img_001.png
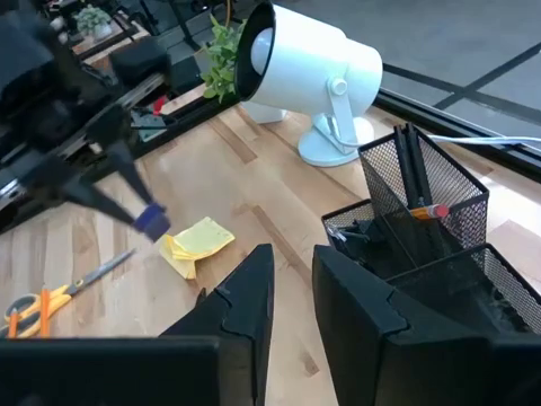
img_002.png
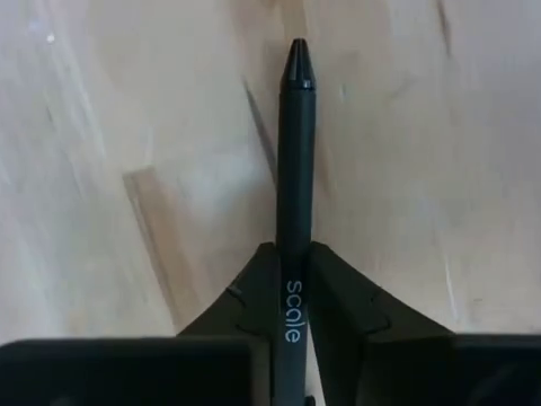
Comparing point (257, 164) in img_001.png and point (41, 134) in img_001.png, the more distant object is point (257, 164) in img_001.png.
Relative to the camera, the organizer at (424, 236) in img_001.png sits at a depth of 26 centimetres.
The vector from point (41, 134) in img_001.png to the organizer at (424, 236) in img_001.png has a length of 27 centimetres.
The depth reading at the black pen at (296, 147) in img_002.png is 9 centimetres.
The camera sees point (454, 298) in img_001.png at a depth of 29 centimetres.
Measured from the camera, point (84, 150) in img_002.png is 11 centimetres away.
